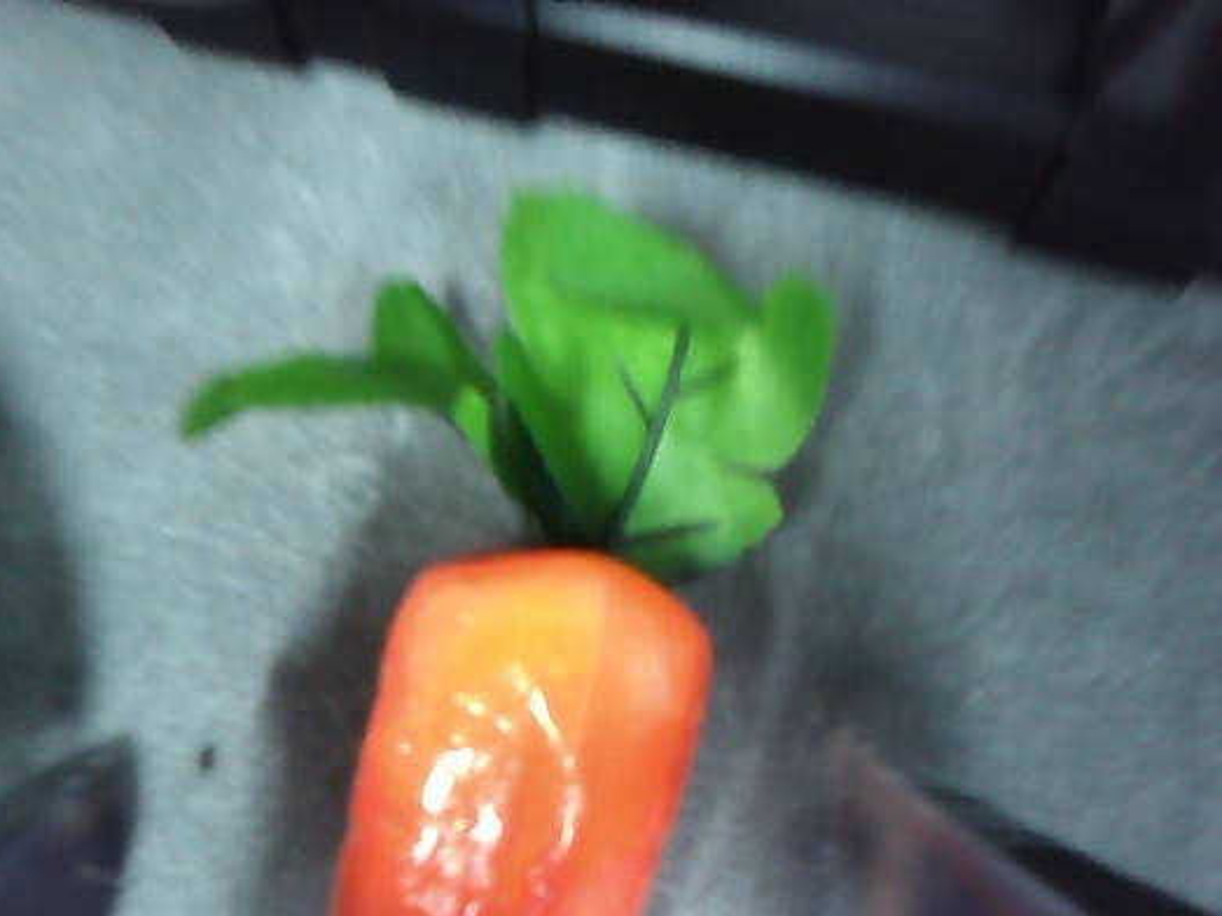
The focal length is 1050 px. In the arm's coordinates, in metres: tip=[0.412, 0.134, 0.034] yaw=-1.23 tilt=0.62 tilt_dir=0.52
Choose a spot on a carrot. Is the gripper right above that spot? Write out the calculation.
Carrot: at (510, 819)
Spot straight below the gripper: (492, 760)
Offset right in the picture ~ 0.005 m
Offset up in the picture ~ -0.008 m
Picture right, in the arm's axes = (cos(yaw), sin(yaw)) = (cos(-1.23), sin(-1.23)) = (0.334, -0.942)
Picture up, in the arm's axes = (-sin(yaw), cos(yaw)) = (0.942, 0.334)
Move = offset right * picture right + offset up * picture up = 0.005 * (0.334, -0.942) + (-0.008) * (0.942, 0.334) = (-0.006, -0.007) m
Goal = tip + move = (0.412, 0.134) + (-0.006, -0.007) = (0.406, 0.127) m
Distance to move = sqrt((-0.006)**2 + (-0.007)**2) = 0.009 m
Lined up (within 0.02 m)? 0.009 < 0.02, so yes
